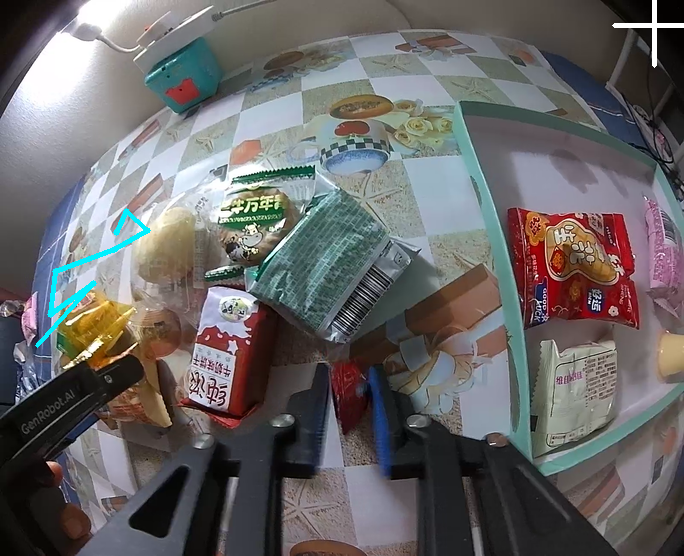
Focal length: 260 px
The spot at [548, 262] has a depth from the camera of 10.6cm.
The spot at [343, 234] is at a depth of 11.5cm.
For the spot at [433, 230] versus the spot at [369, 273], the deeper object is the spot at [433, 230].
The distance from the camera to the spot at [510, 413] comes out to 11.8cm.
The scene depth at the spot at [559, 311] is 10.5cm.
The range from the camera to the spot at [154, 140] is 23.3cm.
